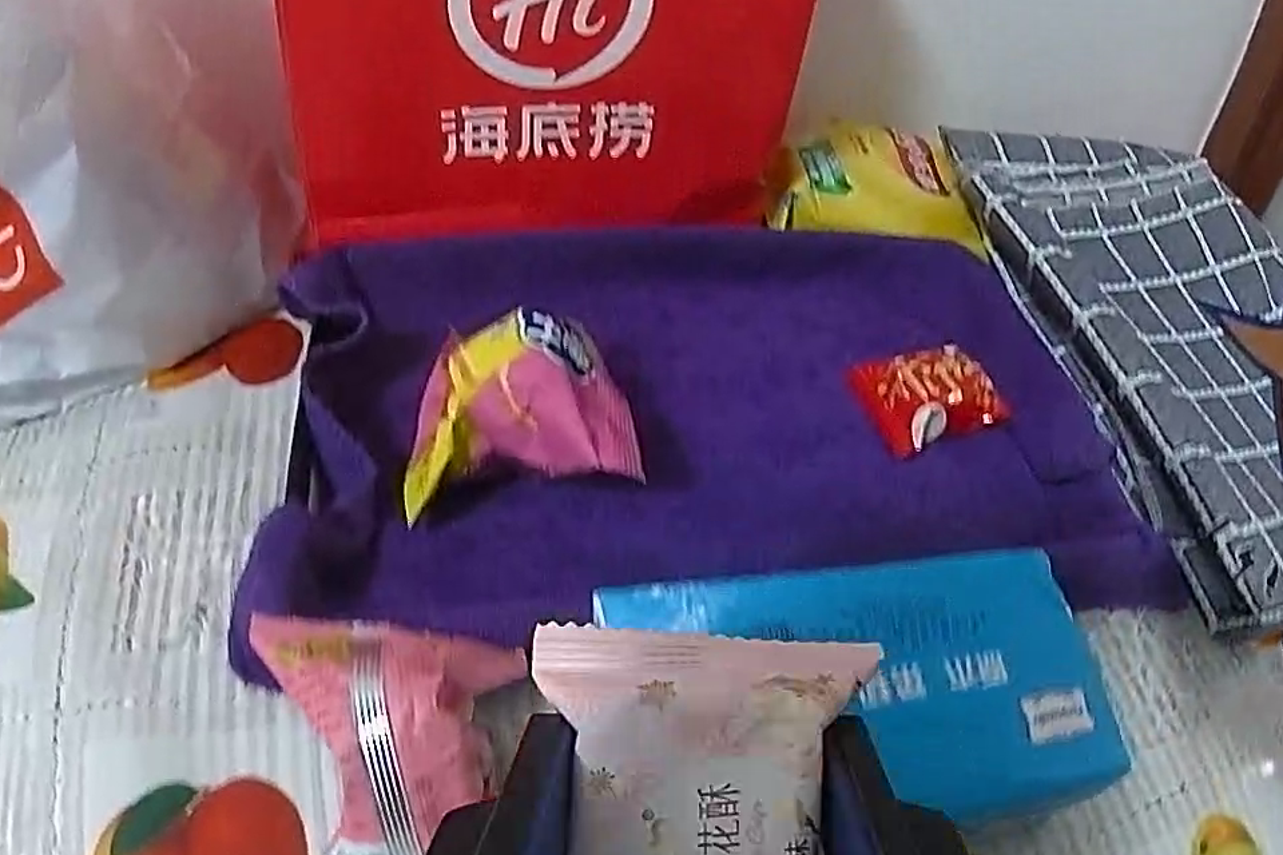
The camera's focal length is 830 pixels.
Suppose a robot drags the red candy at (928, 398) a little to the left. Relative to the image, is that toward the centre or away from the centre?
Toward the centre.

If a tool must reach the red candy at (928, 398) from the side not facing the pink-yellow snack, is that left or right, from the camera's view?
Right.

